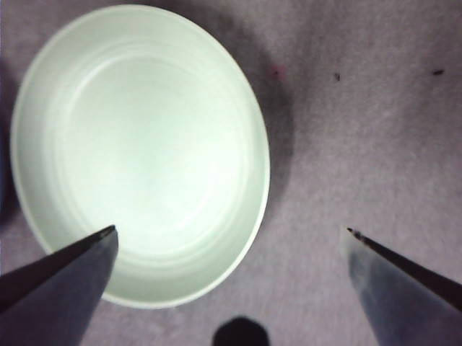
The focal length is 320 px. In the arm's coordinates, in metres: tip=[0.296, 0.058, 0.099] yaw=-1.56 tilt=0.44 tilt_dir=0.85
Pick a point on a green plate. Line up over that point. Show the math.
Green plate: pixel (140, 151)
Going straight down, the gripper lands at: (279, 201)
Offset right in the picture ≈ -0.105 m
Offset up in the picture ≈ 0.030 m
Picture right, in the arm's axes = (cos(yaw), sin(yaw)) = (cos(-1.56), sin(-1.56)) = (0.011, -1.000)
Picture up, in the arm's axes = (-sin(yaw), cos(yaw)) = (1.000, 0.011)
Move = offset right × picture right + offset up × picture up = -0.105 × (0.011, -1.000) + 0.030 × (1.000, 0.011) = (0.029, 0.105) m
Target = tip + move = (0.296, 0.058) + (0.029, 0.105) = (0.325, 0.163) m
Length of the move = √(0.029² + 0.105²) = 0.109 m
Already lined up (within 0.02 m)? 0.109 ≥ 0.02, so no
